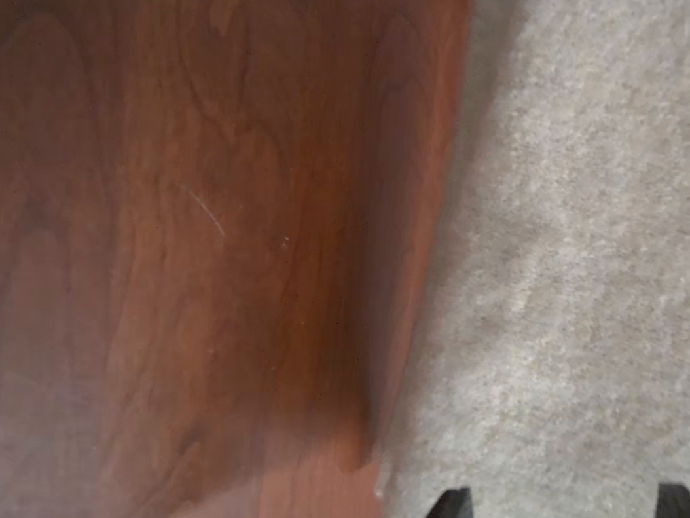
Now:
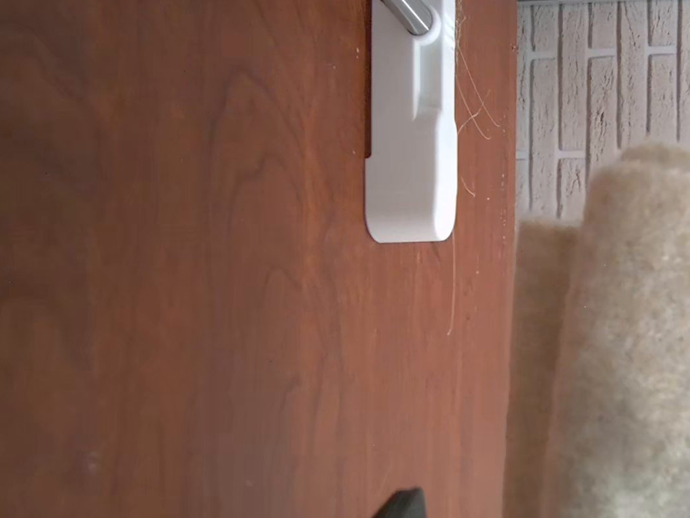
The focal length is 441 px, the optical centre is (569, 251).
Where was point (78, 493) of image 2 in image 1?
[285, 251]
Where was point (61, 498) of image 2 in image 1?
[277, 249]
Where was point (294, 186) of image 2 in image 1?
[433, 99]
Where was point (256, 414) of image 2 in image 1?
[388, 253]
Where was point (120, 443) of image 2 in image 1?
[308, 231]
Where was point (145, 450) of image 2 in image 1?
[321, 243]
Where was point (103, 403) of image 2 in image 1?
[303, 203]
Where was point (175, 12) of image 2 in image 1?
out of view
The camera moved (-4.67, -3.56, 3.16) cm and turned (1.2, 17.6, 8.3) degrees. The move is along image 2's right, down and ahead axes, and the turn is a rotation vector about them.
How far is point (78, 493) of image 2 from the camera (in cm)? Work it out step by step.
Same point in image 1: (285, 251)
Lens distortion: small, but non-square pixels can throw off triangulation
Estimated depth ≈ 12.0 cm
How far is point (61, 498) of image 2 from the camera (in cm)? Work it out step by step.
Same point in image 1: (277, 249)
Lens distortion: small, but non-square pixels can throw off triangulation
Estimated depth ≈ 11.6 cm
